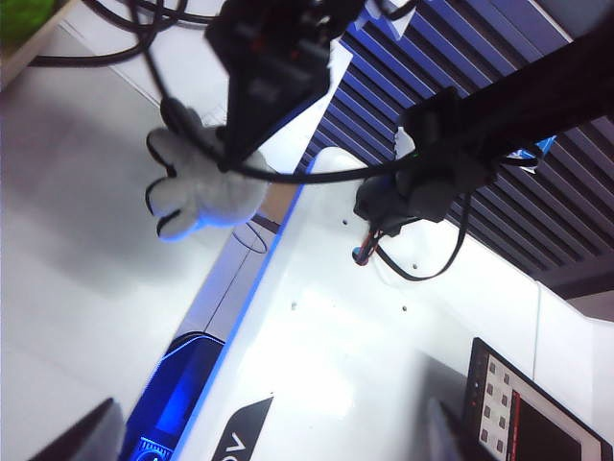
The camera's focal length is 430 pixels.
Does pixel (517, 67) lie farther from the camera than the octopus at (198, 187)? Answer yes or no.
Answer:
Yes.
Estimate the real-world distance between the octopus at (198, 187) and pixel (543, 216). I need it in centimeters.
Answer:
About 107.0 cm.
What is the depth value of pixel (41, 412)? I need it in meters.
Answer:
About 0.272 m.
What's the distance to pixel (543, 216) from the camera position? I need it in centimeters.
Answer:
About 111.0 cm.
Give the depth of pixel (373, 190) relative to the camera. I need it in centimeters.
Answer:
About 42.1 cm.
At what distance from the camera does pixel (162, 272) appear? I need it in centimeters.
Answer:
About 33.7 cm.
